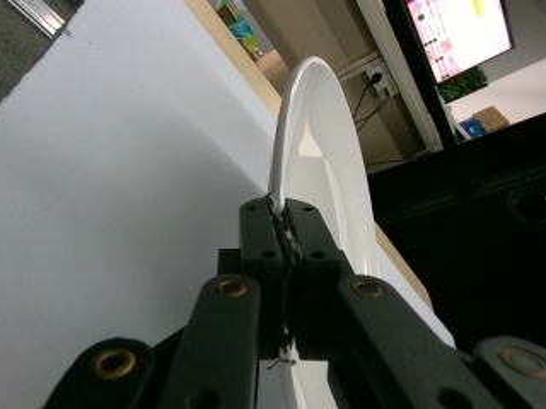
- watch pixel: Not found.
